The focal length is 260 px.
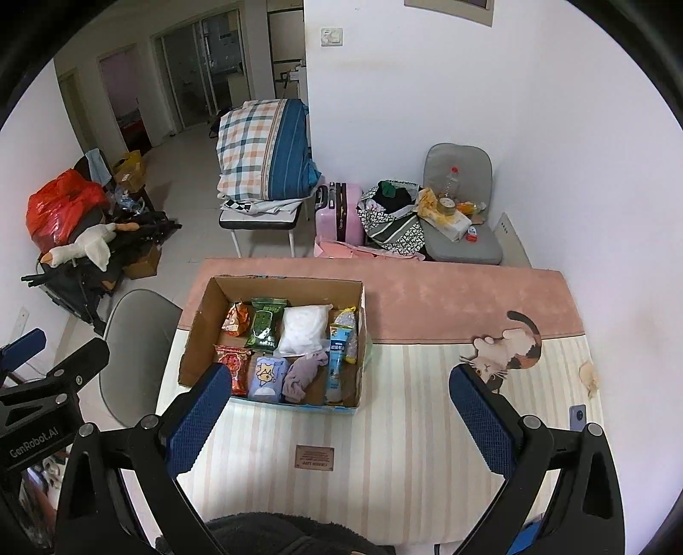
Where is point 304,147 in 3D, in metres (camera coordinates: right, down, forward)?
(-0.166, -0.681, 1.133)

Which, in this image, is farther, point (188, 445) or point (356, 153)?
point (356, 153)

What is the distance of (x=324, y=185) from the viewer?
4.208 ft

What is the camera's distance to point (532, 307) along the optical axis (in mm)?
592

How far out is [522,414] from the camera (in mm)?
434

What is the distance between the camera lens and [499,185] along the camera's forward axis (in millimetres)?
1085

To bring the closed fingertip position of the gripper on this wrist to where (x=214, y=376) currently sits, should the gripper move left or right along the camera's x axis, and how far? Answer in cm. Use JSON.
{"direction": "left", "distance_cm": 5.2}

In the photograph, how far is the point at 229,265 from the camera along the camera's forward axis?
0.68m

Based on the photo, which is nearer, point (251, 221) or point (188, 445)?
point (188, 445)

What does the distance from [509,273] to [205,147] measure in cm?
347.7

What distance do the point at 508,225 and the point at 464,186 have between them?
0.29 m

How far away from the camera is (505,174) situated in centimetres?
101.3

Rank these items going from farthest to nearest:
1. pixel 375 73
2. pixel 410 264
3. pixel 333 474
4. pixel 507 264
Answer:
pixel 507 264
pixel 375 73
pixel 410 264
pixel 333 474

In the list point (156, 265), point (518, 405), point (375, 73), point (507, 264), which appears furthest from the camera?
point (156, 265)

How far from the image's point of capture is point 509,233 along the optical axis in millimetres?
1022

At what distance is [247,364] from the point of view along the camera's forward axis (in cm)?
51.3

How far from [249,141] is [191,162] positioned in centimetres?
207.4

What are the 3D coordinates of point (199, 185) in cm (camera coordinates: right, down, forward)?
(-136.0, -100.9, 215.8)

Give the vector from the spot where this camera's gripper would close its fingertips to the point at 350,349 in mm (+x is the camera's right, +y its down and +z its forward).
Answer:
(21, 81, 374)

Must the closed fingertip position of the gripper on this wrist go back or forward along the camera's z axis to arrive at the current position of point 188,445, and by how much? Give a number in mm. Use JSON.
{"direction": "back", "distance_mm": 61}

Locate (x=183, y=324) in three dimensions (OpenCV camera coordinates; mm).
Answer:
(-390, 87, 574)

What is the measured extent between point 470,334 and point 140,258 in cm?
198.2

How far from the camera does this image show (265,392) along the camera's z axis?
454 millimetres

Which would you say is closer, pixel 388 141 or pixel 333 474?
pixel 333 474

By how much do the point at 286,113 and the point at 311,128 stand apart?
18.0cm

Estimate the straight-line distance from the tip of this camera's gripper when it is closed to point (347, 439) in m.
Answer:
0.40

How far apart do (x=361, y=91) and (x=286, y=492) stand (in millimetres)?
1339
